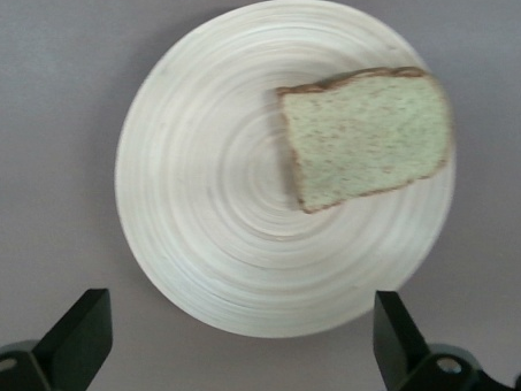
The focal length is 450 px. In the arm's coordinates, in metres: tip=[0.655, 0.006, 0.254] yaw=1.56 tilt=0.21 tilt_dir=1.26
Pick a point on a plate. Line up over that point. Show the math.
Plate: pixel (219, 235)
Where the gripper would land: (204, 179)
Error right in the image ~ 0.012 m
Error up in the image ~ -0.054 m
Image right, in the arm's axes = (cos(yaw), sin(yaw)) = (cos(1.56), sin(1.56)) = (0.011, 1.000)
Image up, in the arm's axes = (-sin(yaw), cos(yaw)) = (-1.000, 0.011)
Move = error right * image right + error up * image up = 0.012 * (0.011, 1.000) + (-0.054) * (-1.000, 0.011) = (0.054, 0.011) m
New position = tip + move = (0.655, 0.006) + (0.054, 0.011) = (0.709, 0.017) m
Distance to move = sqrt(0.054**2 + 0.011**2) = 0.055 m
Lined up before moving (within 0.02 m)? 0.055 >= 0.02, so no
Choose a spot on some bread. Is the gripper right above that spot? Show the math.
Bread: pixel (370, 131)
Where the gripper would land: (204, 179)
Error right in the image ~ 0.146 m
Error up in the image ~ 0.041 m
Image right, in the arm's axes = (cos(yaw), sin(yaw)) = (cos(1.56), sin(1.56)) = (0.011, 1.000)
Image up, in the arm's axes = (-sin(yaw), cos(yaw)) = (-1.000, 0.011)
Move = error right * image right + error up * image up = 0.146 * (0.011, 1.000) + 0.041 * (-1.000, 0.011) = (-0.039, 0.146) m
New position = tip + move = (0.655, 0.006) + (-0.039, 0.146) = (0.616, 0.152) m
Distance to move = sqrt((-0.039)**2 + 0.146**2) = 0.151 m
Lined up (within 0.02 m)? 0.151 >= 0.02, so no
